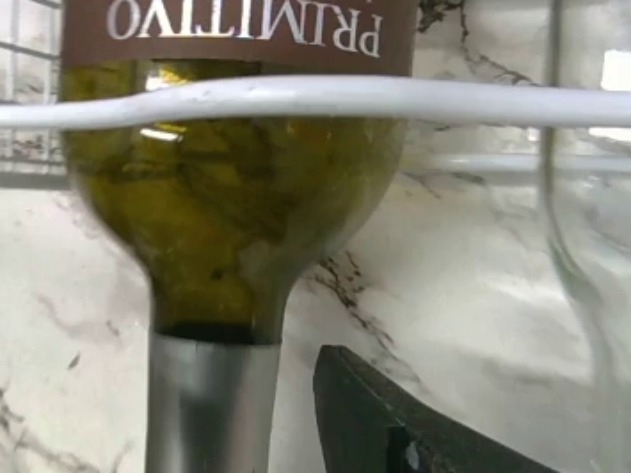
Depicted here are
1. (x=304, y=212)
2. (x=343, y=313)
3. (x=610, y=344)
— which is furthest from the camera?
(x=343, y=313)

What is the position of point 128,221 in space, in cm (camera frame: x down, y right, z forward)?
(-0.3, -3.6, 14.7)

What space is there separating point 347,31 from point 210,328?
2.48 inches

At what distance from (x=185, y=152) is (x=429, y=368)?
0.09 m

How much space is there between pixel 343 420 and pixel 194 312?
43 mm

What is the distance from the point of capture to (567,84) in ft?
0.62

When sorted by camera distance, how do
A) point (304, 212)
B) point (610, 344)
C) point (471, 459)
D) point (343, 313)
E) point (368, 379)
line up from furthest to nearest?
point (343, 313) → point (610, 344) → point (304, 212) → point (368, 379) → point (471, 459)

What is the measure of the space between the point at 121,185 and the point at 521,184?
97mm

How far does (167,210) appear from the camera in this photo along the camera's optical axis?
0.14 meters

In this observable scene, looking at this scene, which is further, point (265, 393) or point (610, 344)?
point (610, 344)

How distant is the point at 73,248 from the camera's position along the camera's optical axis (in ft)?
0.79

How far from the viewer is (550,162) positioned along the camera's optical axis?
0.622ft

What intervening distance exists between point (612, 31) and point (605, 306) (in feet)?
0.20

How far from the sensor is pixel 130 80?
0.13m

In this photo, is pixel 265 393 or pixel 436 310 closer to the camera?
pixel 265 393

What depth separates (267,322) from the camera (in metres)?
0.16

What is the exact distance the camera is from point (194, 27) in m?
0.13

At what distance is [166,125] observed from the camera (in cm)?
13.5

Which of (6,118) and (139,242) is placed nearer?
(6,118)

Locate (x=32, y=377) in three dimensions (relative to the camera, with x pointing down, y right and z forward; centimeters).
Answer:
(4.8, -9.5, 24.6)

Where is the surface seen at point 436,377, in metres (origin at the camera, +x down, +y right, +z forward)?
(0.035, 0.029, 0.199)

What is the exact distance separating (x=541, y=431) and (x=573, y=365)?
17 mm

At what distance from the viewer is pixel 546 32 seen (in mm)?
190
